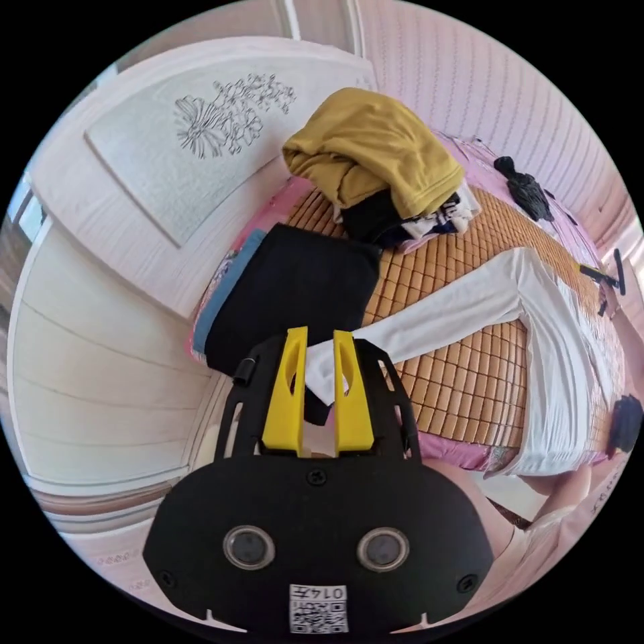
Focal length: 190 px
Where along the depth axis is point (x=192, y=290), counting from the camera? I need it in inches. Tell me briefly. Looking through the camera, point (x=192, y=290) is about 14.2 in away.
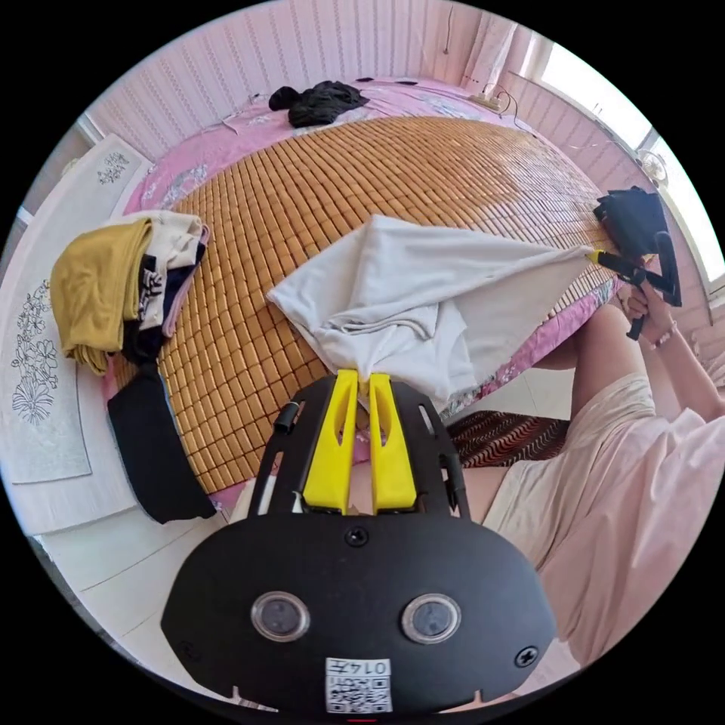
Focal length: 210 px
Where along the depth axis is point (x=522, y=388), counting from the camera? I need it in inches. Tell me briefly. Looking through the camera, point (x=522, y=388) is about 32.0 in away.
